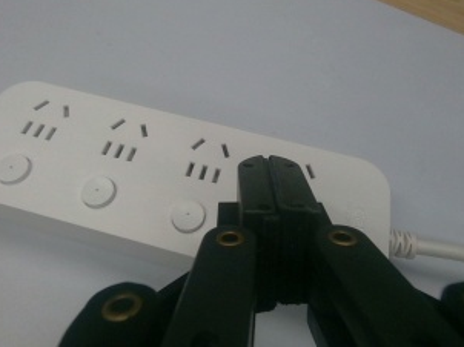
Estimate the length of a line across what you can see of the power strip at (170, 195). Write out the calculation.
True size: about 6.8 cm
Opposite edges: (156, 255), (189, 118)
Size in the image = sqrt((189 - 156)^2 + (255 - 118)^2) = 141 px
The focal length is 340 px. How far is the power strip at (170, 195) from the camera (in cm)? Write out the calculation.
Depth = focal length * true size / size in the image = 340 * 6.8 / 141 = 16.4 cm
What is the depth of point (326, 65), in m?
0.235
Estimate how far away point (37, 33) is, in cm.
23.7
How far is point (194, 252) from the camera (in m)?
0.138
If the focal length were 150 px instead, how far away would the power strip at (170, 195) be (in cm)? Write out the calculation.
Depth = focal length * true size / size in the image = 150 * 6.8 / 141 = 7.2 cm
